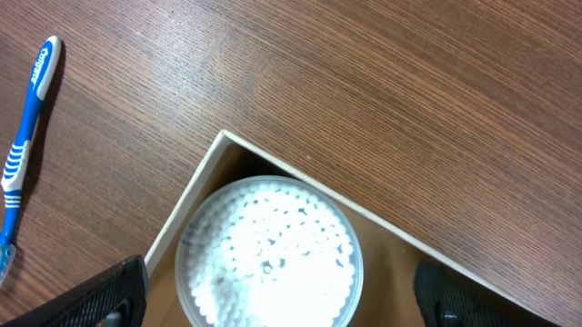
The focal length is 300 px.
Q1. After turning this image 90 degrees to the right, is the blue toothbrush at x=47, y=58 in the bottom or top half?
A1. Top.

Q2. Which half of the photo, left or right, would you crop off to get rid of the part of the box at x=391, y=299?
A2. Right.

